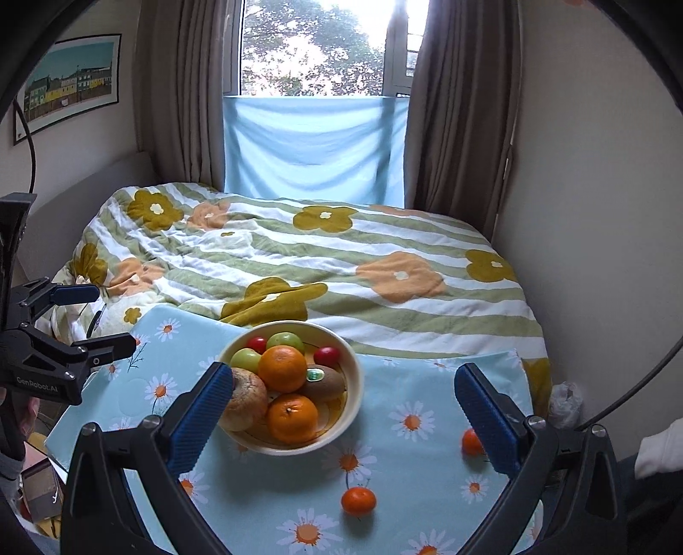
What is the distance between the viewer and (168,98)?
95.4 centimetres

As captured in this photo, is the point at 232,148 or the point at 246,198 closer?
the point at 246,198

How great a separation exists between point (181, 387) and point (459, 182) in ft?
4.68

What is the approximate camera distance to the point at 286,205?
1165 mm

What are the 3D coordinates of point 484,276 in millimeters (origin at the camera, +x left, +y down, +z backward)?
(-505, -54, -832)

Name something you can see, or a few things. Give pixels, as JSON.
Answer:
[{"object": "white sleeve", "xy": [659, 452]}]

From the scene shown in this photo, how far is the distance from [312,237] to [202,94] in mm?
1096

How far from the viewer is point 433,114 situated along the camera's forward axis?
1043mm

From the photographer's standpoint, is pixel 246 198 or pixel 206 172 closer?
pixel 246 198

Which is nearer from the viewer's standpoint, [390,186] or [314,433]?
[314,433]

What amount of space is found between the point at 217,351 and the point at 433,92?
54.11 inches

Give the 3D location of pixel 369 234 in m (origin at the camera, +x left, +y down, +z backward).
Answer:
(-0.109, -0.227, -1.015)

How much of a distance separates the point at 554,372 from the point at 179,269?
1426 mm

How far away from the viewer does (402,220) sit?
1.10 m

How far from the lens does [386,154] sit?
133.2cm

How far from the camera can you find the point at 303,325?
1.244 ft

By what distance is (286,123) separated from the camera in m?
1.25

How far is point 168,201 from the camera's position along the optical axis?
3.614 ft
